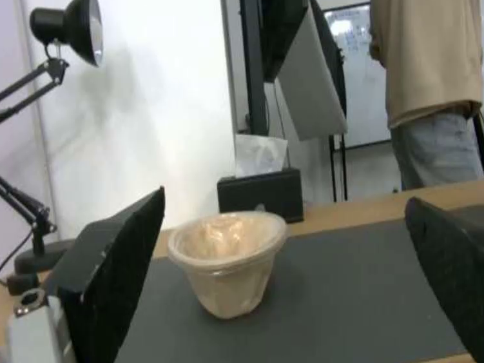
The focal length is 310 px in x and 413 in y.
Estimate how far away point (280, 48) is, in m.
1.023
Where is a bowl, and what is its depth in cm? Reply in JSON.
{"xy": [228, 262], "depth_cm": 31.2}
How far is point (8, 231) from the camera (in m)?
0.868
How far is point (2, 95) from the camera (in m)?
0.683
